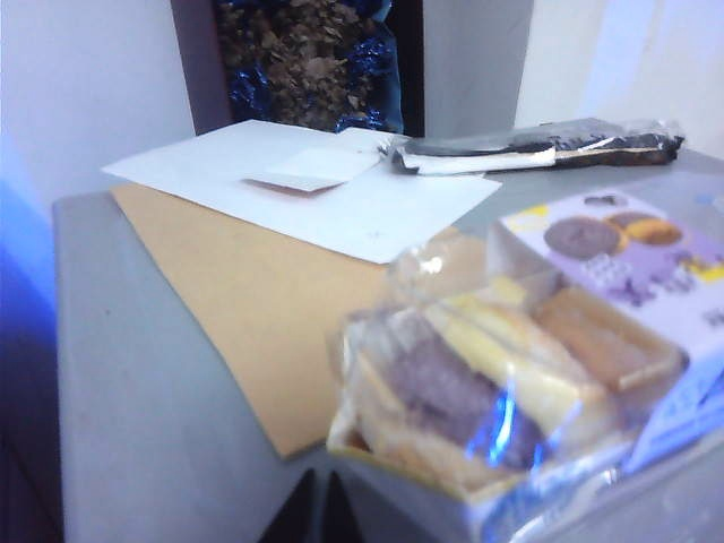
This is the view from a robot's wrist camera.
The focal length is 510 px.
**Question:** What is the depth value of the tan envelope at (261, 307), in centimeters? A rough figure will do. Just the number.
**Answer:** 21

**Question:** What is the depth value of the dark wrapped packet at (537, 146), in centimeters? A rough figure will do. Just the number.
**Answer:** 36

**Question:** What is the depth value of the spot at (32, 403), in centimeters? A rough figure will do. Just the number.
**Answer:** 65

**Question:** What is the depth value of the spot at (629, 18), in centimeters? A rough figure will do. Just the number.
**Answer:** 58

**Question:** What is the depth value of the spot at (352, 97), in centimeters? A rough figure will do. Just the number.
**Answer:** 51

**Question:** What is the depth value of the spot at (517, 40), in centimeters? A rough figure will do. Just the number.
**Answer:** 54

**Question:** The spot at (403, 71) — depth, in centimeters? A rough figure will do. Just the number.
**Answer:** 53

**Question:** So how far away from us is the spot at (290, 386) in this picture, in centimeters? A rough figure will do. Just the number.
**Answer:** 18

